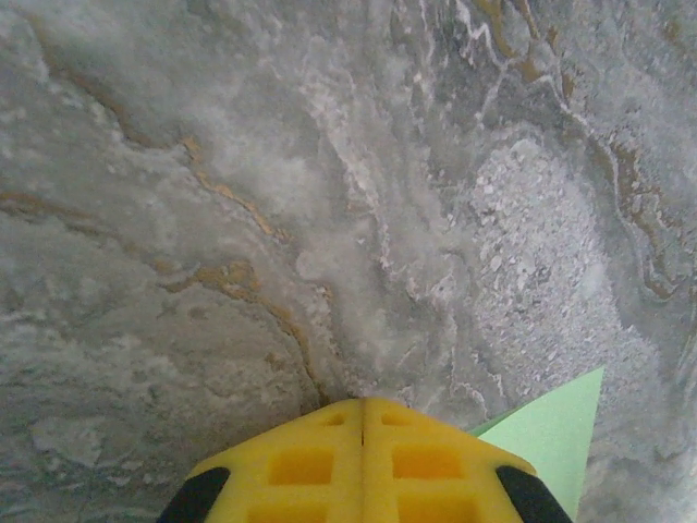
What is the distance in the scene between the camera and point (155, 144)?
0.06m

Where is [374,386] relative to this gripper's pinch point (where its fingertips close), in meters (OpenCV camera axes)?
(0.003, -0.007, 0.002)

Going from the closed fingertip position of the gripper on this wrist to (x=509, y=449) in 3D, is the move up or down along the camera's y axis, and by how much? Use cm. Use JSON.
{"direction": "down", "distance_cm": 2.3}

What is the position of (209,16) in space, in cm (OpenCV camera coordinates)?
(-2.1, -3.5, 6.0)

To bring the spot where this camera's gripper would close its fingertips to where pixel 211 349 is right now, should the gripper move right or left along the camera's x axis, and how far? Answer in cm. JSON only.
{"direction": "left", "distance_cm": 2.6}

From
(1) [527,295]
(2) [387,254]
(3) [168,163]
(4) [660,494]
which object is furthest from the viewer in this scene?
(4) [660,494]

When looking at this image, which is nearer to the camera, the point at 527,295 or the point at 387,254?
the point at 387,254

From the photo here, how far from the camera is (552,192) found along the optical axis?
0.11 meters

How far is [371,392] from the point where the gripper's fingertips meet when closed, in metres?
0.007

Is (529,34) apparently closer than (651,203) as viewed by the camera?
Yes

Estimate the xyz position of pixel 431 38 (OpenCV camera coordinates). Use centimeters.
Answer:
(1.5, -4.2, 8.0)

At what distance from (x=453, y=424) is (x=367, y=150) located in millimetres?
77

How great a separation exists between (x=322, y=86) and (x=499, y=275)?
0.211 feet

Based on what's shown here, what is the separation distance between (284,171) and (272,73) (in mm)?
15

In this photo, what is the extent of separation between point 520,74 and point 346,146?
47 mm

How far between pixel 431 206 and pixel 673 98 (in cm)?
10.0

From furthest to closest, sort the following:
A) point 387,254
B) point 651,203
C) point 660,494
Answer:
point 660,494 > point 651,203 > point 387,254

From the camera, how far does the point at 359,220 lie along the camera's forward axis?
0.270ft

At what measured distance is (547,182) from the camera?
4.29 inches

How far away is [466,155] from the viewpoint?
9.2 centimetres

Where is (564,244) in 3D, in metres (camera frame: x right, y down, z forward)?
(0.059, -0.005, 0.120)

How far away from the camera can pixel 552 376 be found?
0.13m

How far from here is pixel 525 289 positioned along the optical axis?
11.5 centimetres

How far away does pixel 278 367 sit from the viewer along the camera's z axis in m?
0.08

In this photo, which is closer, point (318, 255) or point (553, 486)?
point (318, 255)

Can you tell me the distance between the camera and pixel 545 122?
10.3 centimetres

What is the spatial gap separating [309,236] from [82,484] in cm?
5.4
